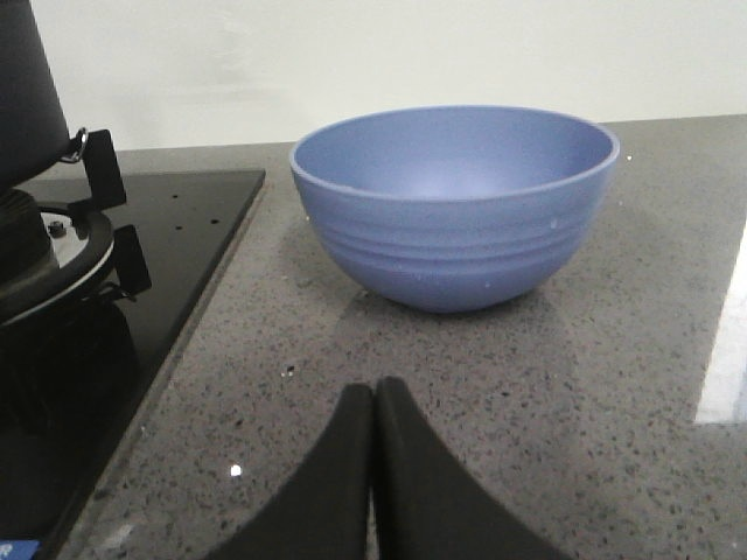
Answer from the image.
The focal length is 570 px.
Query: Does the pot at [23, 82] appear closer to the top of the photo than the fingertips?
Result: Yes
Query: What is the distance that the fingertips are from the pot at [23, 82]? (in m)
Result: About 0.261 m
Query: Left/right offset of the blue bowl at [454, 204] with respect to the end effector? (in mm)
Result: Right 28 mm
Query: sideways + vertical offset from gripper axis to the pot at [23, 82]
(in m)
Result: Left 0.167 m and up 0.057 m
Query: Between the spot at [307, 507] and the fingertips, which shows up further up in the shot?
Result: The fingertips
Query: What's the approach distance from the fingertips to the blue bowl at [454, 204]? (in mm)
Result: About 98 mm
